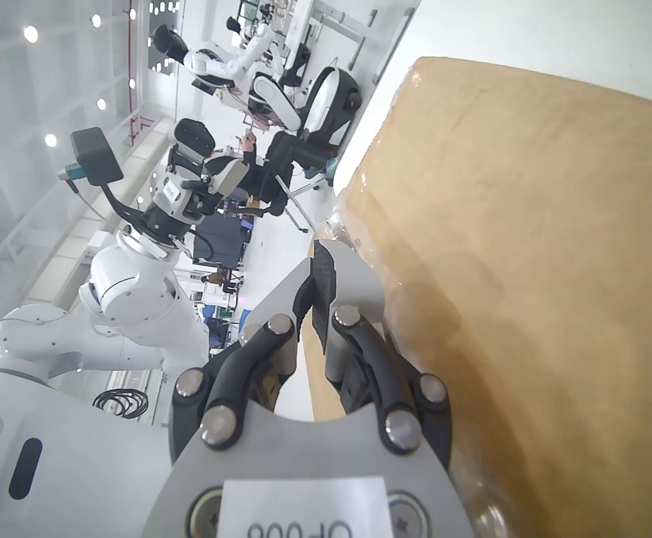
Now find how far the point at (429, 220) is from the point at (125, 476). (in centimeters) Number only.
51.3
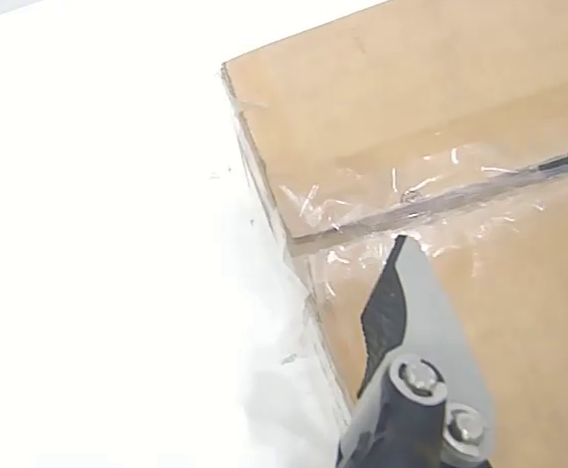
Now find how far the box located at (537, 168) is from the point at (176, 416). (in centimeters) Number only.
28.7
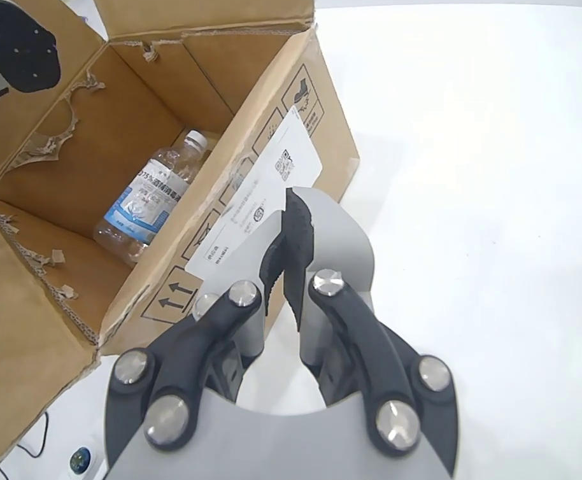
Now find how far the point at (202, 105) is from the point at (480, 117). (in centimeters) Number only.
31.1
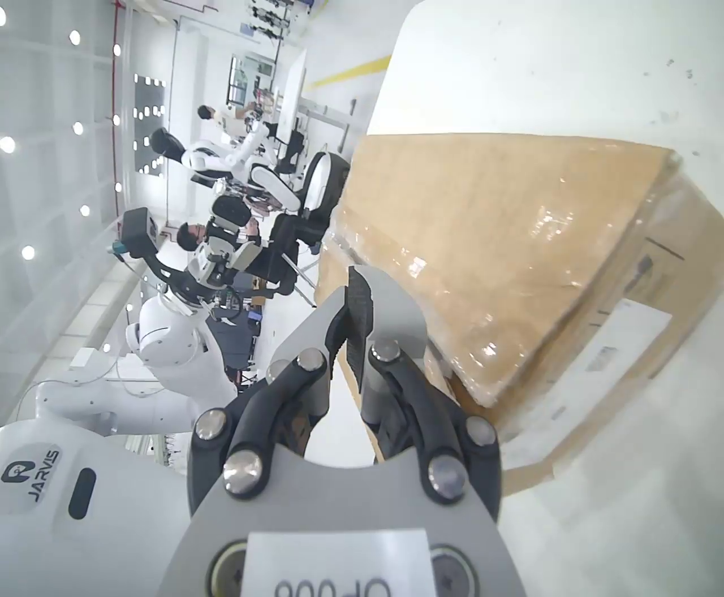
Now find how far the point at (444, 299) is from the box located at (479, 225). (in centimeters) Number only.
4.4
